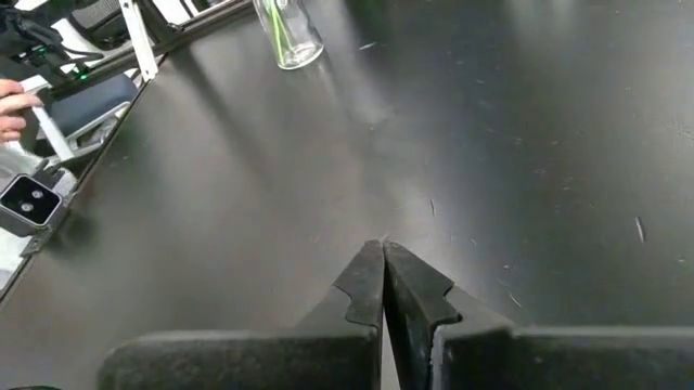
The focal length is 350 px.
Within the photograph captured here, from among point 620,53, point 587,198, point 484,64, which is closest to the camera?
point 587,198

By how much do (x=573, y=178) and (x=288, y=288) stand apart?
0.570 ft

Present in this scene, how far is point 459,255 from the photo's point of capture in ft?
0.613

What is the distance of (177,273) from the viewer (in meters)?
0.254

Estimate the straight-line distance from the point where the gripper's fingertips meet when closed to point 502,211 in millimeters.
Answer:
112

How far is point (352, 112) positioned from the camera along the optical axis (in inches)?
12.22

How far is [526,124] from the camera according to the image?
9.07 inches

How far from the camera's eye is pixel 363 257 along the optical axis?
8.9 cm

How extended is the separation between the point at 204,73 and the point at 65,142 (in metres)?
1.538

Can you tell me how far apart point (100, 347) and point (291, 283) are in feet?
0.468

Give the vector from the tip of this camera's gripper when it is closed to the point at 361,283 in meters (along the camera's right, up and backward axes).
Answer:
(-0.009, 0.000, 0.036)

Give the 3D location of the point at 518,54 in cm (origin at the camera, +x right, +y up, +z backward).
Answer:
(13.3, 11.3, -28.1)

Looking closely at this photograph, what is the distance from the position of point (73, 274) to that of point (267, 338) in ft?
1.166

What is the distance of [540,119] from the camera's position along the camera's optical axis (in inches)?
8.99

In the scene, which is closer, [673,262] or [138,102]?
[673,262]

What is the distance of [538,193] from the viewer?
0.194 m

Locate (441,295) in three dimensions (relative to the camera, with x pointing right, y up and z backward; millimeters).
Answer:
(17, -20, -69)

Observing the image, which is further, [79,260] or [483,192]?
[79,260]

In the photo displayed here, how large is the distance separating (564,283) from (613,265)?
0.022 meters

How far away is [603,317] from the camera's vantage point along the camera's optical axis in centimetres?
14.5

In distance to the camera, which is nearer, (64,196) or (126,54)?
(64,196)

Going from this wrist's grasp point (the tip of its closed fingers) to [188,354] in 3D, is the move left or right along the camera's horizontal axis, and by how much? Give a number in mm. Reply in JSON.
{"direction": "left", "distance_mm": 27}

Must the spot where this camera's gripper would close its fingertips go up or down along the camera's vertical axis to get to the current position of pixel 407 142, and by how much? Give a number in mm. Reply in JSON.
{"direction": "up", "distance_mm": 58}

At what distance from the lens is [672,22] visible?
0.244 meters

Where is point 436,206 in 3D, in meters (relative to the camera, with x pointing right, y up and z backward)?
(0.050, -0.007, -0.213)

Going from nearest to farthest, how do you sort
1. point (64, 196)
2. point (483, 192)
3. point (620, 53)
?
point (483, 192)
point (620, 53)
point (64, 196)

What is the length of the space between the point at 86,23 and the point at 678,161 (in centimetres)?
389.0
